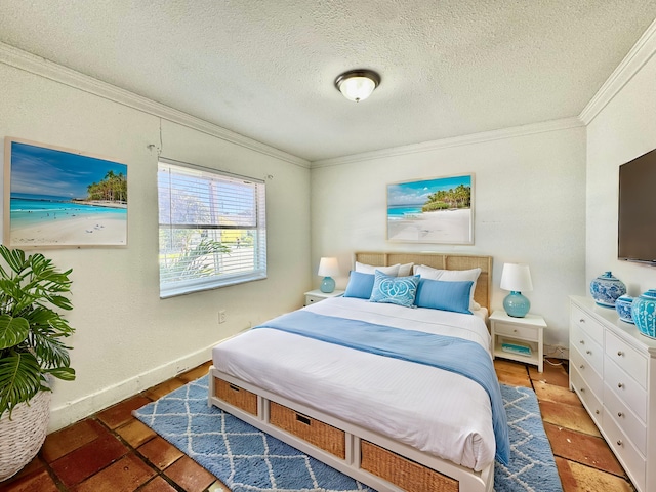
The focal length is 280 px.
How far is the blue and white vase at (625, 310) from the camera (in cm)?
165.4
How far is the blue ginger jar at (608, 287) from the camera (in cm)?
197.0
